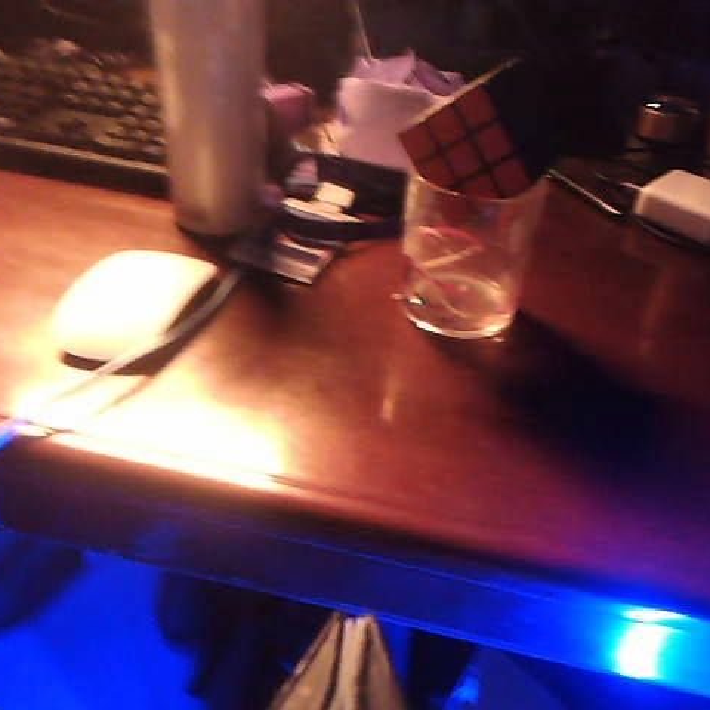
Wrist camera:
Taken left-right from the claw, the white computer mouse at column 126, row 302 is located 15.4 cm to the left.
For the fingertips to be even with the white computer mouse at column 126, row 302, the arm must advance 27.2 cm.
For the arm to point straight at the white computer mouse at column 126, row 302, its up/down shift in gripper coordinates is 7.4 cm down.
